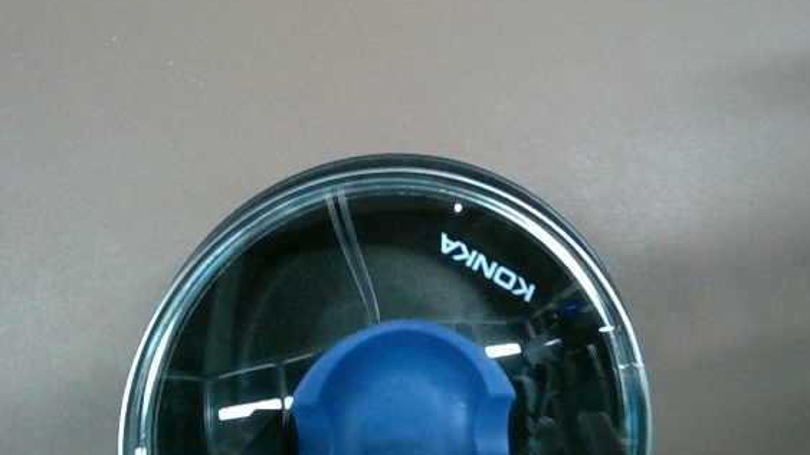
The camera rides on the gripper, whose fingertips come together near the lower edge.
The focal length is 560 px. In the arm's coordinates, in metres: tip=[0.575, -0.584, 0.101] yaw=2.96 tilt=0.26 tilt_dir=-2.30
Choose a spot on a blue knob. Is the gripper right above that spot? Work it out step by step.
Blue knob: pixel (403, 441)
Where the gripper would land: (429, 449)
Error right in the picture ≈ -0.008 m
Error up in the picture ≈ 0.009 m
Picture right, in the arm's axes = (cos(yaw), sin(yaw)) = (cos(2.96), sin(2.96)) = (-0.984, 0.181)
Picture up, in the arm's axes = (-sin(yaw), cos(yaw)) = (-0.181, -0.984)
Move = error right × picture right + error up × picture up = -0.008 × (-0.984, 0.181) + 0.009 × (-0.181, -0.984) = (0.006, -0.010) m
Target = tip + move = (0.575, -0.584) + (0.006, -0.010) = (0.581, -0.594) m
Distance to move = √(0.006² + (-0.010)²) = 0.012 m
Lined up (within 0.02 m)? 0.012 < 0.02, so yes
